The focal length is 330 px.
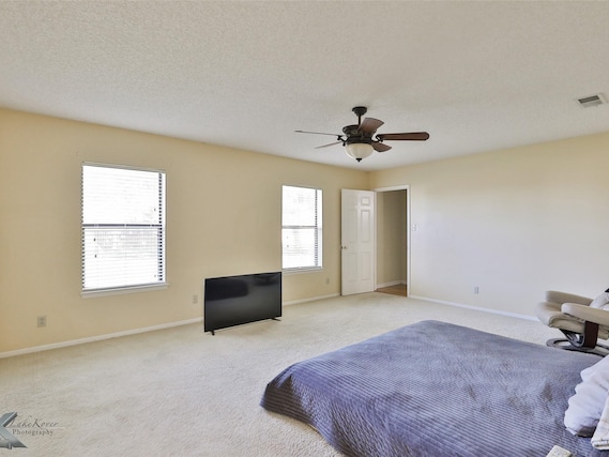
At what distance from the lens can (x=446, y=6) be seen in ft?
5.91

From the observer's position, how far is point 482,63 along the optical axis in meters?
2.40

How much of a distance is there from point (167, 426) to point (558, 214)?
513 cm

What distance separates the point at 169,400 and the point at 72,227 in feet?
7.99

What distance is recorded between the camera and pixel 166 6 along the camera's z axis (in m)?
1.88

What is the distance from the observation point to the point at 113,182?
13.6ft

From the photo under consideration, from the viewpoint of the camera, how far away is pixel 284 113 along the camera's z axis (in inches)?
139

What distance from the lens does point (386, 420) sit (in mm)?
1604

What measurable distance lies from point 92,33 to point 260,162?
3302mm

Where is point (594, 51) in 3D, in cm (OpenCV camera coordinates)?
(200, -121, 220)

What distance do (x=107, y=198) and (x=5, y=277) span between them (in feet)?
4.07

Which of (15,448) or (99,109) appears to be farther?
(99,109)

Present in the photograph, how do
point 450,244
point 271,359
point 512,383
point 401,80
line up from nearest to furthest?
point 512,383 → point 401,80 → point 271,359 → point 450,244

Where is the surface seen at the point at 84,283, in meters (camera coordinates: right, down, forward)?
(-2.53, 0.63, 3.95)

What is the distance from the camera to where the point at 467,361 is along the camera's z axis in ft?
6.95

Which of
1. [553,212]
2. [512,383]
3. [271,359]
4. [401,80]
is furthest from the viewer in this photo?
[553,212]

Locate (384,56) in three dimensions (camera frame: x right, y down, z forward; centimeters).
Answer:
(58, -123, 234)

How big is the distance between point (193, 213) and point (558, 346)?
15.5ft

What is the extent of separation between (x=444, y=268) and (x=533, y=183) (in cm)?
191

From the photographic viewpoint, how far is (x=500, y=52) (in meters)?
2.25

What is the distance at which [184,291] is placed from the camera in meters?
4.66

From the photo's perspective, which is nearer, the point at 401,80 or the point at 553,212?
the point at 401,80

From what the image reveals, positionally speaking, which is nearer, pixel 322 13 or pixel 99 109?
pixel 322 13
